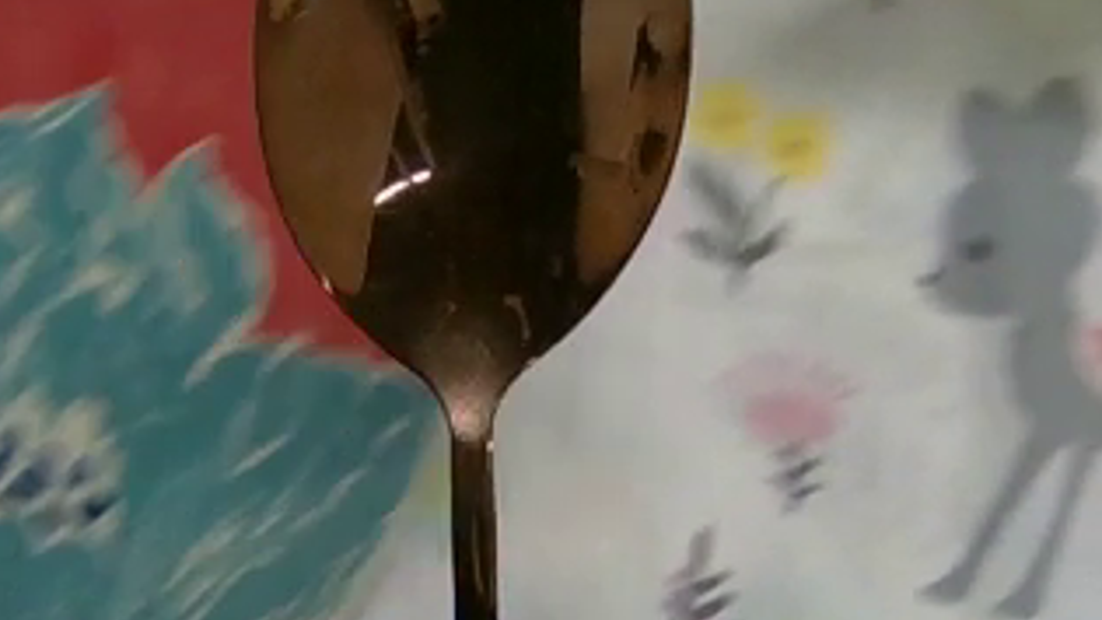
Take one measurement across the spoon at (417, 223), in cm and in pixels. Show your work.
Real size: about 3.3 cm
Edges: (284, 215), (640, 237)
Size in the image = sqrt((640 - 284)^2 + (237 - 215)^2) = 357 px
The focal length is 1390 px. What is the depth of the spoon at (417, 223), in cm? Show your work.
Depth = focal length * real size / size in the image = 1390 * 3.3 / 357 = 12.8 cm
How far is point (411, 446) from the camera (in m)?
0.257
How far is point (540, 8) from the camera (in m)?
0.119
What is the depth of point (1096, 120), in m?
0.261
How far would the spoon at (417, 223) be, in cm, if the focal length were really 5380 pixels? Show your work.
Depth = focal length * real size / size in the image = 5380 * 3.3 / 357 = 49.7 cm
